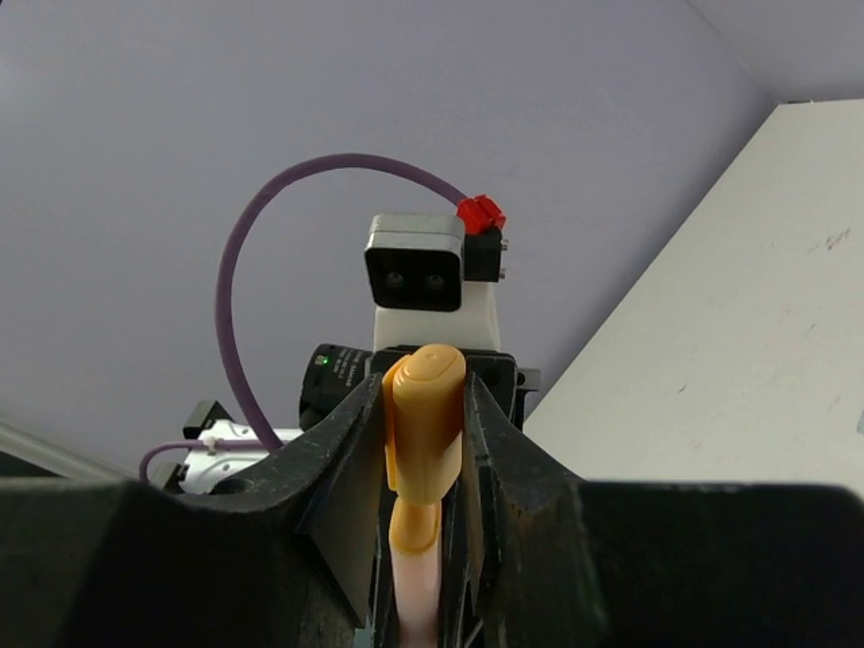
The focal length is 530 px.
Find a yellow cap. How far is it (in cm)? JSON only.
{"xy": [424, 385], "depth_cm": 13.1}
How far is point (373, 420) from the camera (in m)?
0.116
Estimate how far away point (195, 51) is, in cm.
64.2
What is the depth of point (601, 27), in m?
0.697
